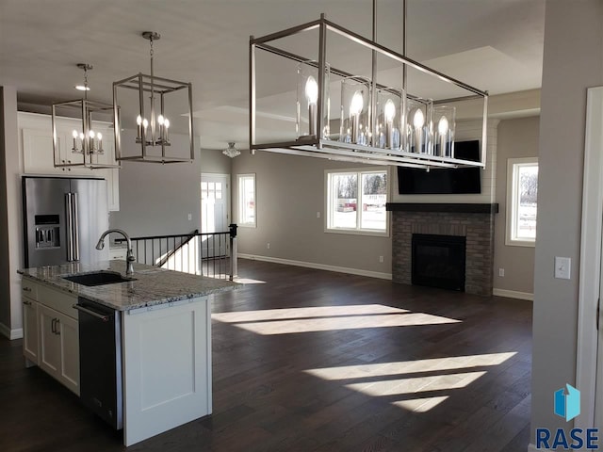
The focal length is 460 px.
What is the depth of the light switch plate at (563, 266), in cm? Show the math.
Edges: (563, 256), (563, 279)
Real size: about 12.5 cm
Size in pixels = 279 - 256 = 23 px
Distance from the camera = focal length * real size / size in pixels = 460 * 12.5 / 23 = 250.0 cm
